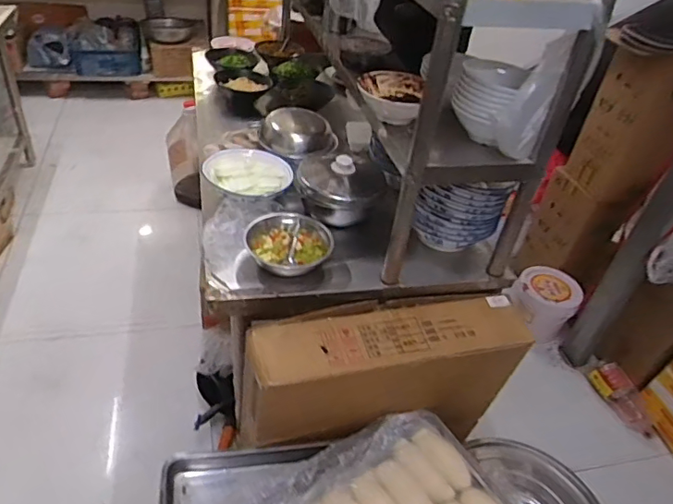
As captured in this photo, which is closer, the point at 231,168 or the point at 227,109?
the point at 231,168

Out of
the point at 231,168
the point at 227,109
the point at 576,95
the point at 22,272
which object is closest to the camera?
the point at 576,95

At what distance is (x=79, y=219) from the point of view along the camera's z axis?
2.55 metres

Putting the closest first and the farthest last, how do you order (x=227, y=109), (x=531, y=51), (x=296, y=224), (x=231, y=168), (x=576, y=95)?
(x=576, y=95) < (x=531, y=51) < (x=296, y=224) < (x=231, y=168) < (x=227, y=109)

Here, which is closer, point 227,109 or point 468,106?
point 468,106

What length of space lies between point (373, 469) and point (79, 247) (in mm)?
1832

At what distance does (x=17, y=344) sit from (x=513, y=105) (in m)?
1.79

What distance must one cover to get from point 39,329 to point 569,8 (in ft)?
6.26

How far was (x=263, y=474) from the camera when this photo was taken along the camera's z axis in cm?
105.7

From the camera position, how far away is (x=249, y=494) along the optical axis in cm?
102.9

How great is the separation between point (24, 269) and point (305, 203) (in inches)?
60.94

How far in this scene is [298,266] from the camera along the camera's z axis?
1.10 m

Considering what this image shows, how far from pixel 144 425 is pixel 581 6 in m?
1.58

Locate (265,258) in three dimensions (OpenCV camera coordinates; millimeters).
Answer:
(-154, 13, 1130)

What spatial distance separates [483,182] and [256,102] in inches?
39.93

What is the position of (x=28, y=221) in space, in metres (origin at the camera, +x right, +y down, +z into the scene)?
(-1.467, -0.148, 2.444)

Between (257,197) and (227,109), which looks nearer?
(257,197)

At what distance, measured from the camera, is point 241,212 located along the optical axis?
118.3 cm

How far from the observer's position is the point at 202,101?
1833 mm

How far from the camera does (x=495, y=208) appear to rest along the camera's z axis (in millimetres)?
1135

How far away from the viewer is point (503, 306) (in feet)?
3.84

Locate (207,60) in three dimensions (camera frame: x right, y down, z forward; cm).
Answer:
(-46.2, -68.7, 185.4)

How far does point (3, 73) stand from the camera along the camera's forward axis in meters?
2.31
